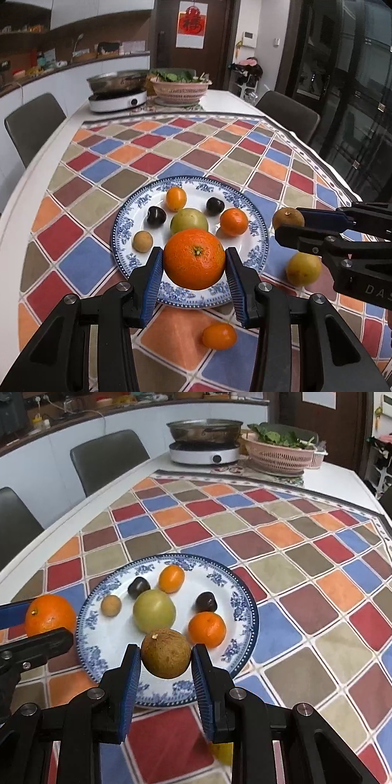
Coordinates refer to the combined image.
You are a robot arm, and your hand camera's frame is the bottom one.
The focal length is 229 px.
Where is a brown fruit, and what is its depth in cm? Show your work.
Position in the image: (166, 653)
Opposite edges: (165, 628), (165, 679)
Size in the image = 679 − 628 = 51 px
Real size ≈ 2.7 cm
Depth = focal length × real size ÷ size in the image = 229 × 2.7 ÷ 51 = 12.1 cm
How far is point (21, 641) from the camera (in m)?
0.11
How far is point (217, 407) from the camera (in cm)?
132.3
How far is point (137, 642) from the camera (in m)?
0.25
